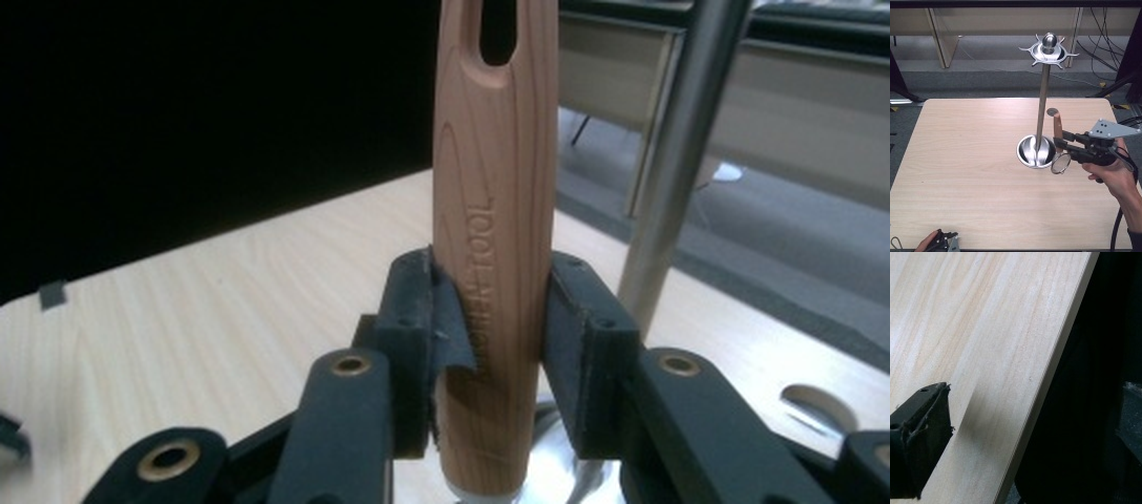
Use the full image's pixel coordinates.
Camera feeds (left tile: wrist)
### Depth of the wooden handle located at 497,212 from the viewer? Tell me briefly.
Roughly 90 millimetres.

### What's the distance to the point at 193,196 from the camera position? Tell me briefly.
I'd estimate 1115 millimetres.

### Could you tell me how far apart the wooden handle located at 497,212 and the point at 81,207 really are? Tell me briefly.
That's roughly 1167 millimetres.

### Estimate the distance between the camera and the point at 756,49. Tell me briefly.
Somewhere near 1257 millimetres.

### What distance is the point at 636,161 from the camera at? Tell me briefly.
1619 millimetres or so.

